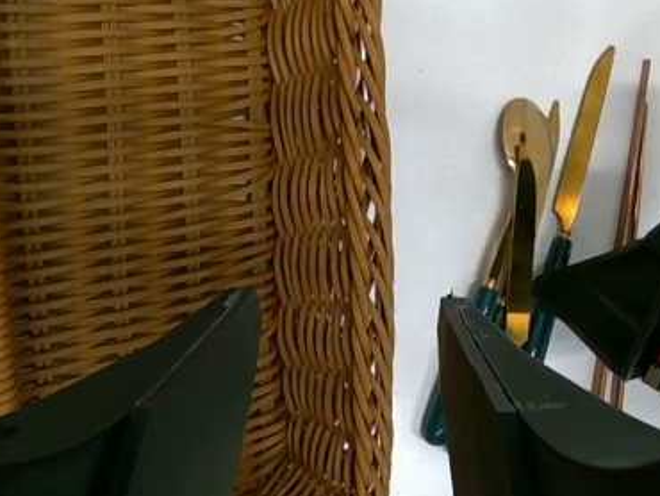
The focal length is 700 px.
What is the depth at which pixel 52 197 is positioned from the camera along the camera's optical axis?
0.802 ft

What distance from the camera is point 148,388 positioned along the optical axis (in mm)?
93

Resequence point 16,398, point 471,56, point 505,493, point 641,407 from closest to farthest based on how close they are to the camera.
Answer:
point 505,493 → point 16,398 → point 471,56 → point 641,407

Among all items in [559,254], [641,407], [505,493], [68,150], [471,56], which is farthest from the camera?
[641,407]

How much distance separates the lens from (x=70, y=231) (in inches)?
9.77

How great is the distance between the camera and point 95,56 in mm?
246

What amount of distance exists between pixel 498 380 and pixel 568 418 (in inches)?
0.60

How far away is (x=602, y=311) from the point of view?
0.335 metres

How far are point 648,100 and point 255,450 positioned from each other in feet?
1.013

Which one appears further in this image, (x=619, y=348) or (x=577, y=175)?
(x=577, y=175)

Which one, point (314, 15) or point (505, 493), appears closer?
point (505, 493)

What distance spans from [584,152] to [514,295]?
0.312 ft

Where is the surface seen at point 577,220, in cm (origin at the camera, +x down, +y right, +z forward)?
(-1.6, 14.1, 39.2)

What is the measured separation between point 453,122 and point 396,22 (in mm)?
56

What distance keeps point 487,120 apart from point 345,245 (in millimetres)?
138

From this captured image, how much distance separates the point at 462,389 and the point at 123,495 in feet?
0.178

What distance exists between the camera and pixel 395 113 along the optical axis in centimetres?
32.0

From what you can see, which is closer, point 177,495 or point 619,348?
point 177,495

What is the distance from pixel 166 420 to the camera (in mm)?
92

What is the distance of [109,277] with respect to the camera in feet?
0.848

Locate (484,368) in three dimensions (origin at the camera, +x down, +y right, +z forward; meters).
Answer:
(0.017, 0.022, 0.099)

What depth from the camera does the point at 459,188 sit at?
1.130 ft

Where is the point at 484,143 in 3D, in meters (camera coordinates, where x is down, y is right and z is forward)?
(-0.053, 0.078, 0.349)
